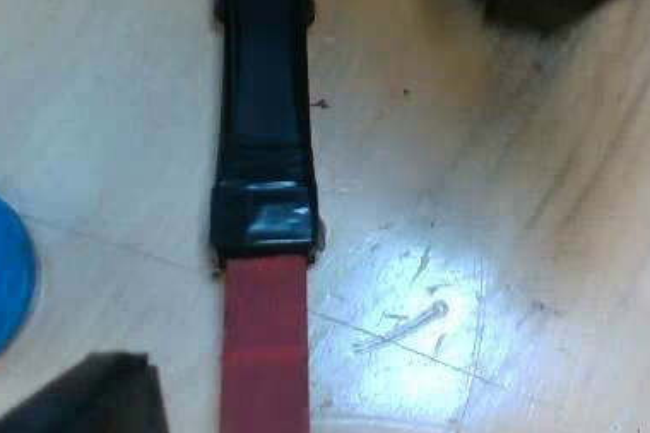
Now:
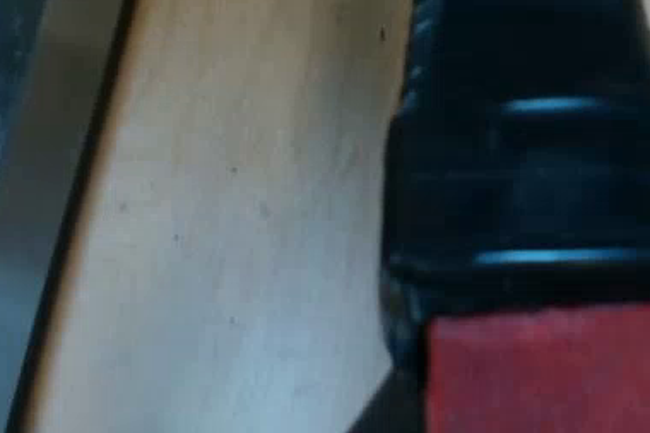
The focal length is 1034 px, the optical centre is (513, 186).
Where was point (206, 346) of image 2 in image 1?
[17, 11]
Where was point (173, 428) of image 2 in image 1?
out of view
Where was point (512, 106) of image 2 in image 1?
moved
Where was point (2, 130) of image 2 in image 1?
out of view
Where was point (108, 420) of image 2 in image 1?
out of view
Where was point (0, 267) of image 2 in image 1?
out of view
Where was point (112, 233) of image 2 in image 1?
out of view
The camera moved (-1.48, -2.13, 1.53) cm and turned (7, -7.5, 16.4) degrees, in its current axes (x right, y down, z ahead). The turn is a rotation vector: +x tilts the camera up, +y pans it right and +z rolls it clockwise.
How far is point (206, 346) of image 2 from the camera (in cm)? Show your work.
Match in image 1: (17, 11)
Lens distortion: small
Corrected for the turn = (17, 11) rotated by (-7, 7.5, -16.4) degrees = (165, 263)
Parallax in y = 263 - 346 = -83 px
Pixels from centre = 263 - 186 = 77 px
Depth = (focal length · move down - pixels from centre · move ahead) / parallax = (1034 · (-2.13) - 77 · 1.53) / (-83) = (-2202.42 - 117.81) / (-83) = -2320.23 / (-83) = 28.0 cm
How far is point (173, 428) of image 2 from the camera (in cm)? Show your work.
Match in image 1: out of view, so can't triangulate
Estimated depth ≈ 27.1 cm
